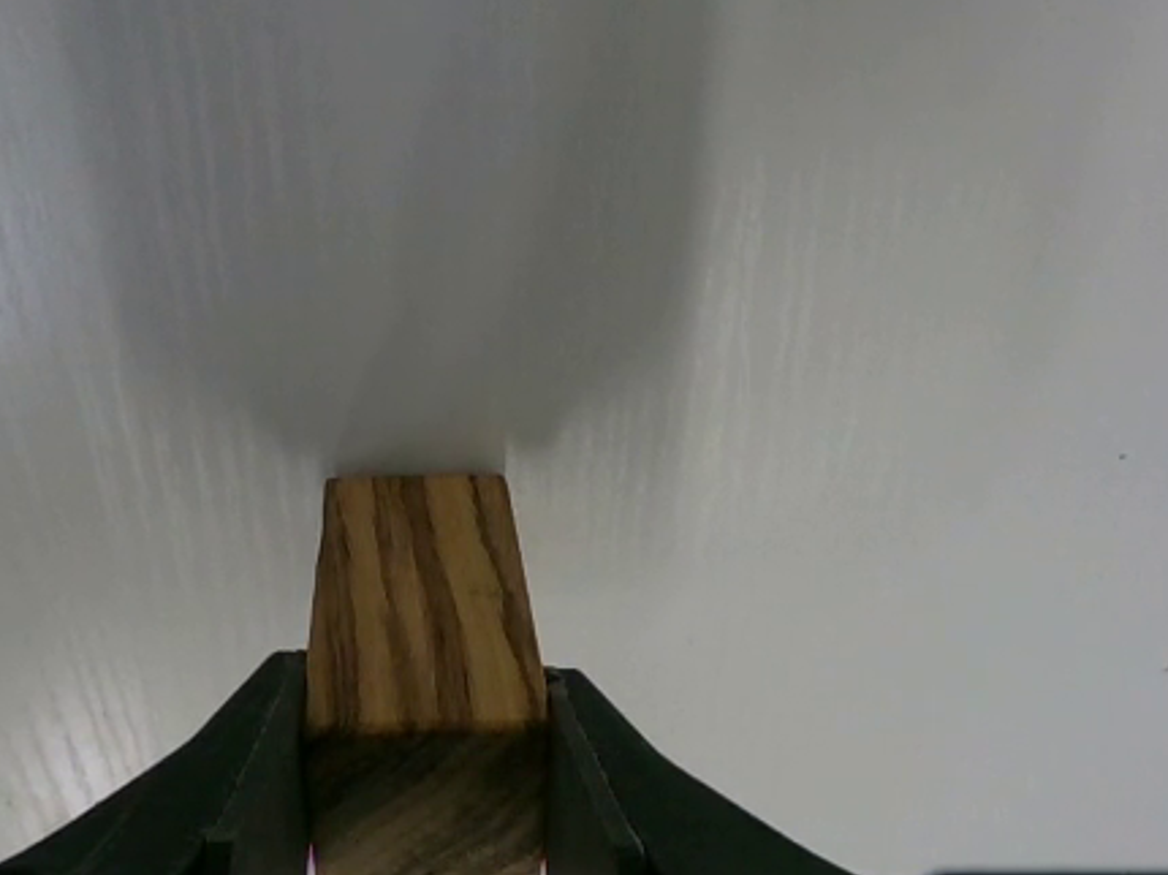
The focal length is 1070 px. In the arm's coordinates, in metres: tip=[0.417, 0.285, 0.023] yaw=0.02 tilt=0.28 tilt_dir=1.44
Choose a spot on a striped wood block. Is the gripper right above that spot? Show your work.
Striped wood block: at (425, 612)
Going straight down, the gripper lands at: (423, 684)
Offset right in the picture ≈ 0.000 m
Offset up in the picture ≈ 0.011 m
Picture right, in the arm's axes = (cos(yaw), sin(yaw)) = (cos(0.02), sin(0.02)) = (1.000, 0.020)
Picture up, in the arm's axes = (-sin(yaw), cos(yaw)) = (-0.020, 1.000)
Move = offset right · picture right + offset up · picture up = 0.000 · (1.000, 0.020) + 0.011 · (-0.020, 1.000) = (0.000, 0.011) m
Goal = tip + move = (0.417, 0.285) + (0.000, 0.011) = (0.417, 0.296) m
Distance to move = √(0.000² + 0.011²) = 0.011 m
Lined up (within 0.02 m)? 0.011 < 0.02, so yes
